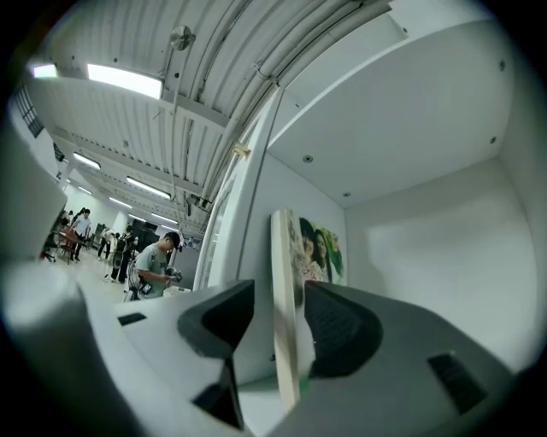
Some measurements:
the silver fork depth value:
no silver fork in view
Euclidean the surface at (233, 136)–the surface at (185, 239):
102 inches
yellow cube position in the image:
not found
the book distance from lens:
4 inches
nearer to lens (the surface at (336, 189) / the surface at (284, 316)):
the surface at (284, 316)
